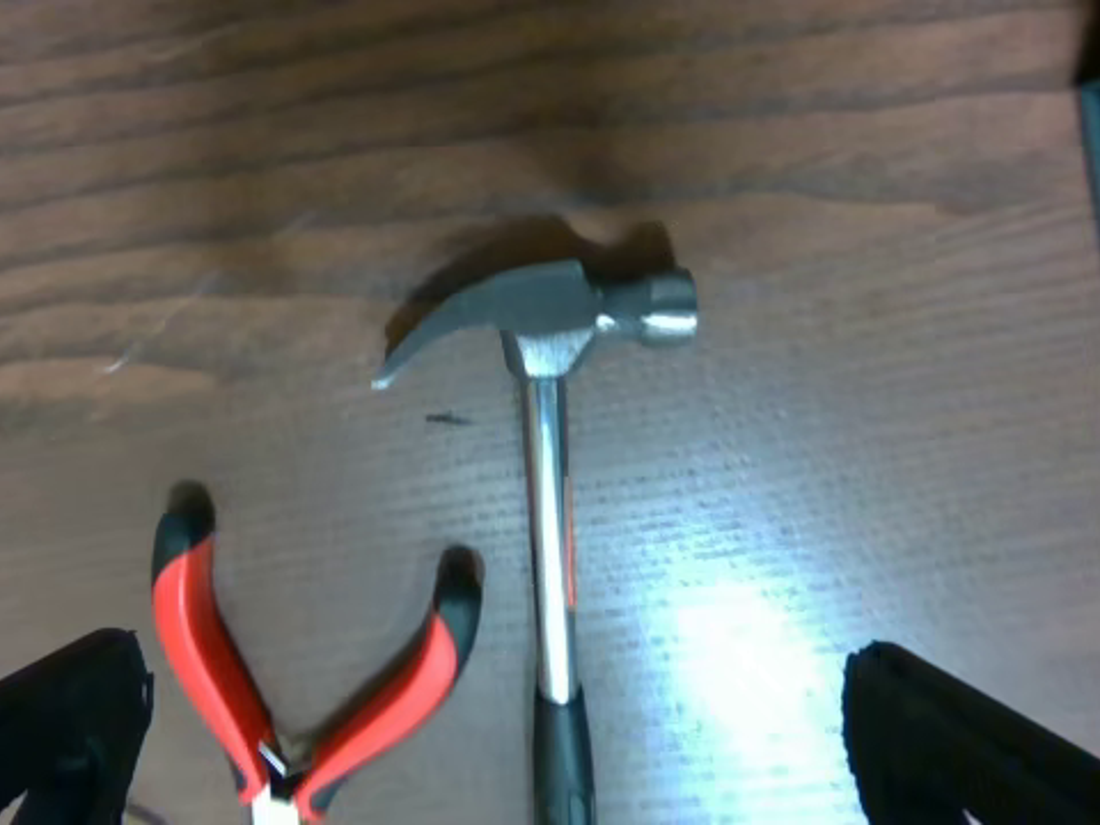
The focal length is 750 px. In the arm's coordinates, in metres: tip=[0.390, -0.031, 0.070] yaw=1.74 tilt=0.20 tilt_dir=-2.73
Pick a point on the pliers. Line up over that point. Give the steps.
Pliers: at (283, 794)
Going straight down, the gripper lands at: (511, 467)
Gap right in the image ≈ -0.058 m
Gap up in the image ≈ -0.091 m
Image right, in the arm's axes = (cos(yaw), sin(yaw)) = (cos(1.74), sin(1.74)) = (-0.168, 0.986)
Image up, in the arm's axes = (-sin(yaw), cos(yaw)) = (-0.986, -0.168)
Move = gap right · image right + gap up · image up = -0.058 · (-0.168, 0.986) + (-0.091) · (-0.986, -0.168) = (0.099, -0.042) m
New position = tip + move = (0.390, -0.031) + (0.099, -0.042) = (0.489, -0.073) m
Distance to move = √(0.099² + (-0.042)²) = 0.108 m
Lined up to begin with (within 0.02 m)? 0.108 ≥ 0.02, so no
